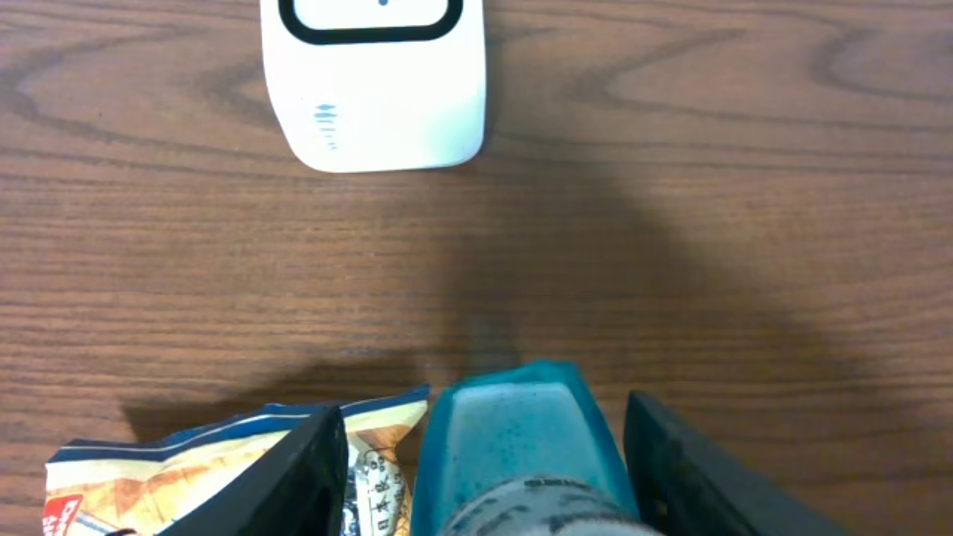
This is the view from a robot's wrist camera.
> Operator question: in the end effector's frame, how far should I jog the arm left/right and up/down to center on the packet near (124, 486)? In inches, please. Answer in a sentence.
To center the packet near (124, 486) on the tool axis, the gripper moves 4.4 inches to the left and 2.2 inches down.
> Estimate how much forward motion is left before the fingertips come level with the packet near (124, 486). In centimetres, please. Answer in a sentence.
Projected onto the approach axis, the distance from the fingertips to the packet near (124, 486) comes to 3.7 centimetres.
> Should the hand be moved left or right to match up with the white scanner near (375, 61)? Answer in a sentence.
Aligning the TCP with the white scanner near (375, 61) requires a shift to the left.
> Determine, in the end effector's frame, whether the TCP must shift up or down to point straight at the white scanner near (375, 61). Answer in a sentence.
In the gripper's own frame, pointing straight at the white scanner near (375, 61) requires the gripper to move up.
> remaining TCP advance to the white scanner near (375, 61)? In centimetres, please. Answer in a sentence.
The white scanner near (375, 61) lies ahead of the gripper tips, along the gripper axis, by 13.0 centimetres.
